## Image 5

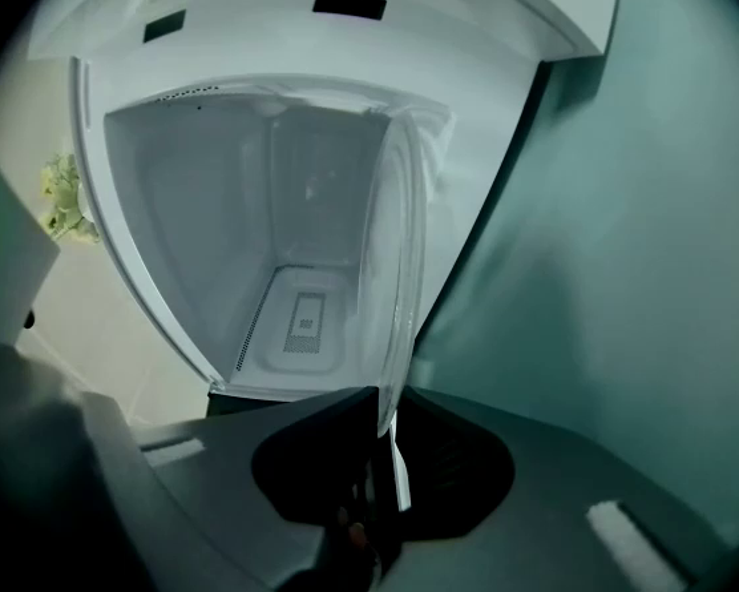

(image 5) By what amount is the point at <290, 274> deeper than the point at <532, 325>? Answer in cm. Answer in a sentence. Depth difference is 31.1 centimeters.
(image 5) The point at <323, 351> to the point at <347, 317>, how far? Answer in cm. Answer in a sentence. That's roughly 7.2 centimeters.
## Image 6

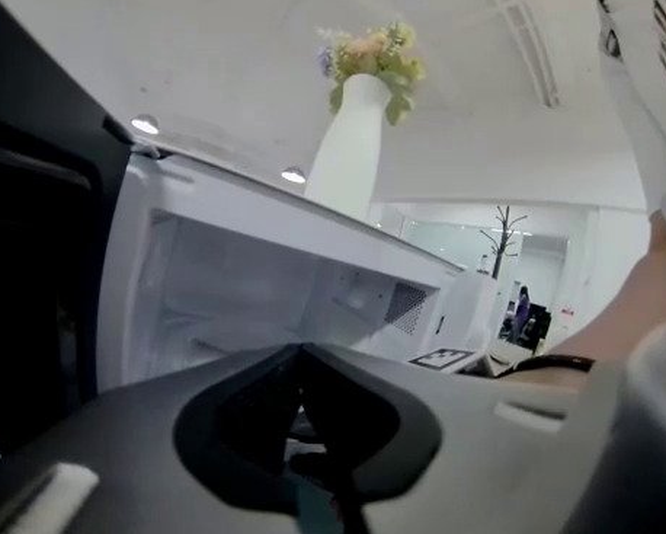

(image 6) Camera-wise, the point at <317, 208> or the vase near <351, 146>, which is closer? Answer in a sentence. The nearer one is the point at <317, 208>.
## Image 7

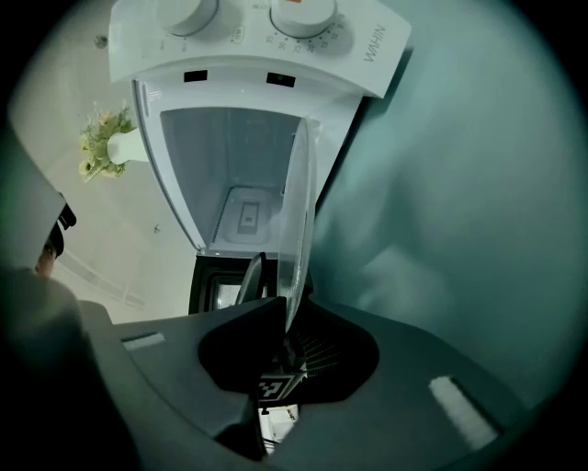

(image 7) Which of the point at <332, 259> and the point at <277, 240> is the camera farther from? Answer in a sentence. The point at <277, 240>, it's more distant.
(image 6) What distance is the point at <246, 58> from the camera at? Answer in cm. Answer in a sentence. The point at <246, 58> sits about 207.8 centimeters away.
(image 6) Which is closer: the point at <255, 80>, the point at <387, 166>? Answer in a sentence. The point at <255, 80> is nearer.
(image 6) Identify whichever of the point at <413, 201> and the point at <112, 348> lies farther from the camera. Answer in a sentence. I think the point at <413, 201>.
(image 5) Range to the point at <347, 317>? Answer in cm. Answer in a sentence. The depth is 33.9 centimeters.
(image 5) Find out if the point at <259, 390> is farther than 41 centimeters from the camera nope
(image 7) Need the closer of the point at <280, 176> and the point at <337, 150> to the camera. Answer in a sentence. The point at <337, 150> is nearer.
